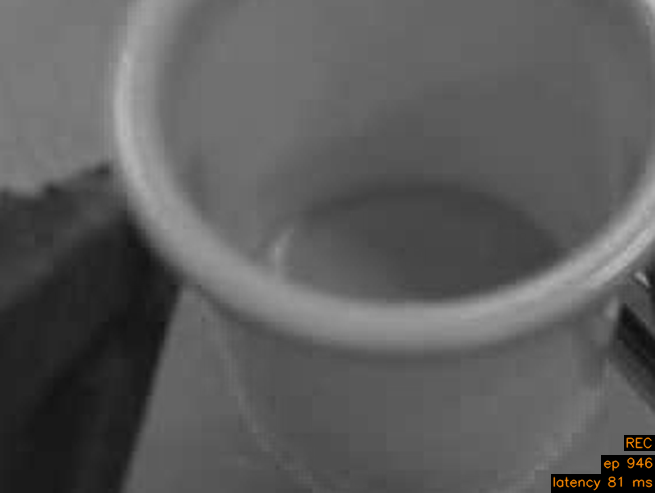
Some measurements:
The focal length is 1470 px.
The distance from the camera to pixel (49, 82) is 28.5cm.
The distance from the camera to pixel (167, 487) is 23.5cm.
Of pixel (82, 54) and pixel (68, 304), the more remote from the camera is pixel (82, 54).
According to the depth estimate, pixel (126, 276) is 14.3cm from the camera.
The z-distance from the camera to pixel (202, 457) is 23.8cm.
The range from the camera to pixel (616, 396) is 23.9cm.
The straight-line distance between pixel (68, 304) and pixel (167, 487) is 10.9cm.
